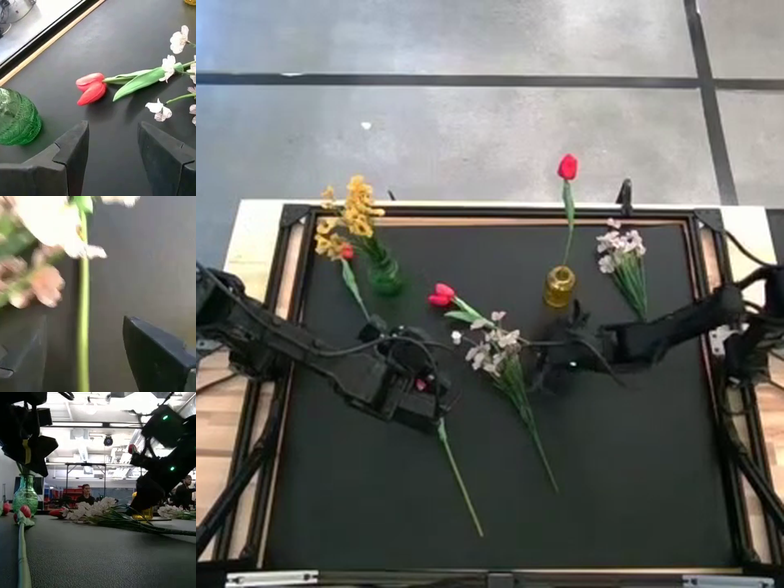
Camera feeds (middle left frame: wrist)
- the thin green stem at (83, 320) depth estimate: 0.13 m.
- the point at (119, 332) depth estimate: 0.13 m.
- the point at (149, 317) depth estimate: 0.14 m.
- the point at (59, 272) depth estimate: 0.14 m.
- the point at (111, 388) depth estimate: 0.12 m.
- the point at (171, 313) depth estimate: 0.15 m.
